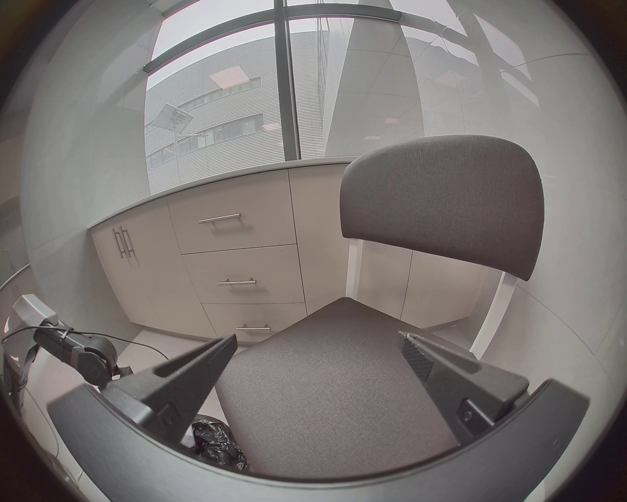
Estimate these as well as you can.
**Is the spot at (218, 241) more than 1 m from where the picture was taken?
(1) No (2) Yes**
1

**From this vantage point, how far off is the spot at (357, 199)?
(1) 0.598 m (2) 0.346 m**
2

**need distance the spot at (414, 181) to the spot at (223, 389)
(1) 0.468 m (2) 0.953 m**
1

